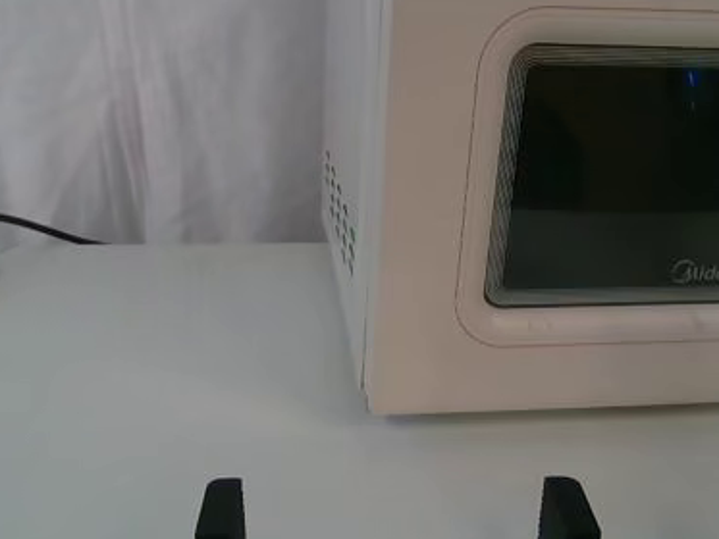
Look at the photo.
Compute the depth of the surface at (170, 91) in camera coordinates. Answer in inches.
25.4 in.
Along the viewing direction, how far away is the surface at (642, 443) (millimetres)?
The camera is 399 mm from the surface at (642, 443).
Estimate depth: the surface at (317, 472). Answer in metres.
Somewhere near 0.370 m.
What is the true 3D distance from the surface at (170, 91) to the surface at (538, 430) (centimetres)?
That's roughly 42.2 cm.
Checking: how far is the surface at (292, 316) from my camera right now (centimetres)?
About 51.9 cm.
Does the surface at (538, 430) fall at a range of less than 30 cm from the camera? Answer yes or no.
no
